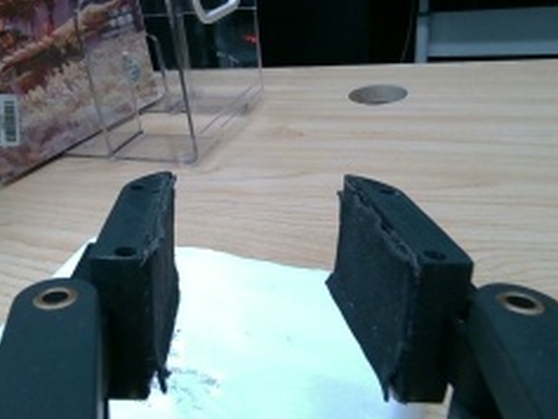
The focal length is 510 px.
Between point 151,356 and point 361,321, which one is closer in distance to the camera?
point 151,356

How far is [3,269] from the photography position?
11.47 inches

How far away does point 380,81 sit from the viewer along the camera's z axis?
49.8 centimetres

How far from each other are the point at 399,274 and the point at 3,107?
0.380 meters

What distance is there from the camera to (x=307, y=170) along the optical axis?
35.8cm

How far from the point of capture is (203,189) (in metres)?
0.348

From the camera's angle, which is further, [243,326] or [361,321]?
[243,326]

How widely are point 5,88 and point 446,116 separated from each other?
34.2 cm

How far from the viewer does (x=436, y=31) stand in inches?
71.03

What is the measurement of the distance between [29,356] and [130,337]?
0.067 feet

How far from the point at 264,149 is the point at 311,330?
238 mm

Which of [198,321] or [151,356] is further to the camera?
[198,321]

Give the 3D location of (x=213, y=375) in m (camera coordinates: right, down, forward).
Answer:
(-0.021, 0.052, 0.161)

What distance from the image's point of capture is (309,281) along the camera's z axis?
0.194m

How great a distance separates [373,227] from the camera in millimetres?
96

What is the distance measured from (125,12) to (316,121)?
0.205m

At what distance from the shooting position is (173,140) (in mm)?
421

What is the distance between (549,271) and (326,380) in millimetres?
146

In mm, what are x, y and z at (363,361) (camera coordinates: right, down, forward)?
(26, 47, 162)

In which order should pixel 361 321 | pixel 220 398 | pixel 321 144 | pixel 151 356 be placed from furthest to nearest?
pixel 321 144, pixel 220 398, pixel 361 321, pixel 151 356

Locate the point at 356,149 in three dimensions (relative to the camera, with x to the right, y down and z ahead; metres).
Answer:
(0.055, -0.043, 0.379)

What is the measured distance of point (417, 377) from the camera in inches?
3.39

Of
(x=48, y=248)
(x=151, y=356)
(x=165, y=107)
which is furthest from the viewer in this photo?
(x=165, y=107)
